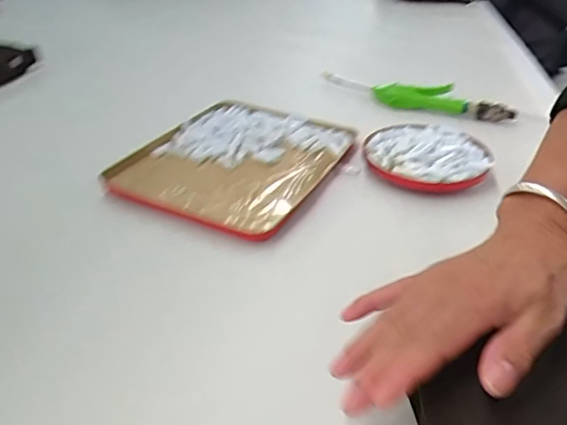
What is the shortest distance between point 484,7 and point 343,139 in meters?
0.92

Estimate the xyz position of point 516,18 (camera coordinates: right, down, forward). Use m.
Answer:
(0.626, -0.522, 1.353)

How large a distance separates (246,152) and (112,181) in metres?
0.15

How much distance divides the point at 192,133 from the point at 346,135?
18.6 cm

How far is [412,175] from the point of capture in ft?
1.68

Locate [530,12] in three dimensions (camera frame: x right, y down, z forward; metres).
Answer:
(0.668, -0.542, 1.363)

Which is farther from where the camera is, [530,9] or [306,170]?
[530,9]

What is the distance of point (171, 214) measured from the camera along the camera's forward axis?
47.3cm

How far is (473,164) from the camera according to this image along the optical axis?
52.5cm

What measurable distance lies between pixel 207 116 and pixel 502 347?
1.589 feet

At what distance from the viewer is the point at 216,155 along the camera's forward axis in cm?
57.5

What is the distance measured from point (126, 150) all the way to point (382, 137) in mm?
1709

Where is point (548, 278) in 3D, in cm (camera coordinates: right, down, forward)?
(14.6, 3.6, 27.6)

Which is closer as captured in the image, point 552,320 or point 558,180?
point 552,320

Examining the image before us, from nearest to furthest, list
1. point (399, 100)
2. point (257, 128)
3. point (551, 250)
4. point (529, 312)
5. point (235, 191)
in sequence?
point (529, 312)
point (551, 250)
point (235, 191)
point (257, 128)
point (399, 100)

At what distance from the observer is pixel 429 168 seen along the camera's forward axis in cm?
51.9

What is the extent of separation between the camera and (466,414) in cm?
25.8

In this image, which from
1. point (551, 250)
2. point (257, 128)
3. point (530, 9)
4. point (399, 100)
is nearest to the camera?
point (551, 250)

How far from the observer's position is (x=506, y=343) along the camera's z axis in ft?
0.84

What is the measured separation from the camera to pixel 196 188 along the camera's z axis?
52.3 cm

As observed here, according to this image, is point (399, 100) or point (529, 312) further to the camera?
point (399, 100)

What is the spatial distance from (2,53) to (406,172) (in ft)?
2.14

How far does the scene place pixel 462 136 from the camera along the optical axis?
0.58m
